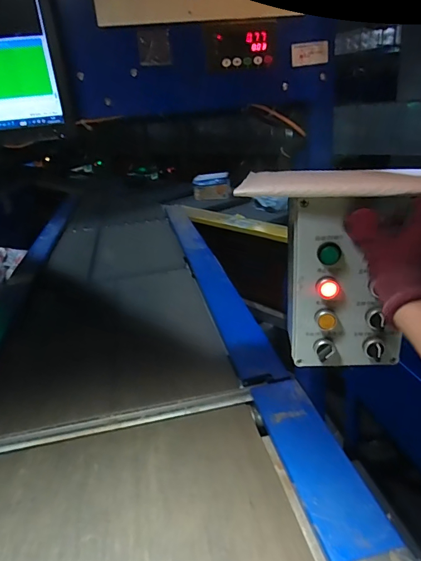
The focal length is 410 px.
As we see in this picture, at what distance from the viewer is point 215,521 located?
25.05 inches

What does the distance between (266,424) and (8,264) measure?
94.12 inches

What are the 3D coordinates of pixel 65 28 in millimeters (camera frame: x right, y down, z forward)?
(-190, -330, 536)

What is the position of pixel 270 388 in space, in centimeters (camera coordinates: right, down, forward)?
(13.1, 23.6, 89.5)

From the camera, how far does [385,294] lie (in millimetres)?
394

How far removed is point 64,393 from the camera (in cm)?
97.6

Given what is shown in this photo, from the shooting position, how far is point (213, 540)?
0.61 m

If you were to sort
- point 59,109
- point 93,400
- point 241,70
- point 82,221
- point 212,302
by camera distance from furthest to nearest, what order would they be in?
1. point 82,221
2. point 212,302
3. point 93,400
4. point 241,70
5. point 59,109

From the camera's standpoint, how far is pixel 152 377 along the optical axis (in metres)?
1.04

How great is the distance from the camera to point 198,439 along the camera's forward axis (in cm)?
80.4

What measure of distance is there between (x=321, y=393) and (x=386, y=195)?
1.758 ft

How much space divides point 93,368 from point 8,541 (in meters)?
0.47

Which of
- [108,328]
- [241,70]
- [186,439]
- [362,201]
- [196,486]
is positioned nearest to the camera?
[362,201]

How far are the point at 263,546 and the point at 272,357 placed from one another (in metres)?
0.43

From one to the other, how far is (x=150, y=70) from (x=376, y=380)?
4.708ft

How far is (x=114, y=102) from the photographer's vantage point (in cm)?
59.3

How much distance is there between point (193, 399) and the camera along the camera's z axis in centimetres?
93.0

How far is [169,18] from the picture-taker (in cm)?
55.8

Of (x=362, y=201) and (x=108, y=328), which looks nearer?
(x=362, y=201)

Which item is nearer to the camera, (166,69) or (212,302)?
(166,69)

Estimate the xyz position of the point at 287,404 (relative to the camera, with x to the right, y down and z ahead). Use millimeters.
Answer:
(155, 252, 826)

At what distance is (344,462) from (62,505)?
481 millimetres

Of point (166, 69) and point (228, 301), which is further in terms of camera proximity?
point (228, 301)
